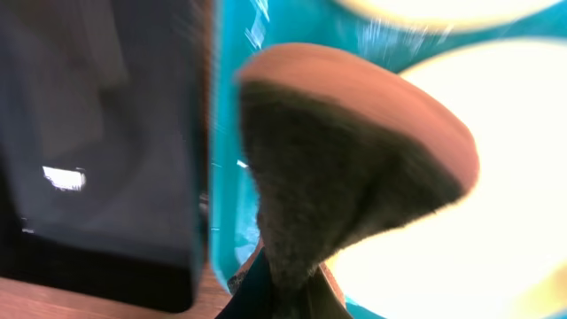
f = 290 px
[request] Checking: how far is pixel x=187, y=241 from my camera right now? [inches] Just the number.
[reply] 9.4
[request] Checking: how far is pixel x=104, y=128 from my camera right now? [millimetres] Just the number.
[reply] 210
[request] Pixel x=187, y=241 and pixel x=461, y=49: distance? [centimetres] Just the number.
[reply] 23.3
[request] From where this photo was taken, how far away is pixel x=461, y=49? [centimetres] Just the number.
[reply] 15.5
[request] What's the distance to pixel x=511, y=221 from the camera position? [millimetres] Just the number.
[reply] 191
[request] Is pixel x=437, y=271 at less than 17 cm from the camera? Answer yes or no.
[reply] No
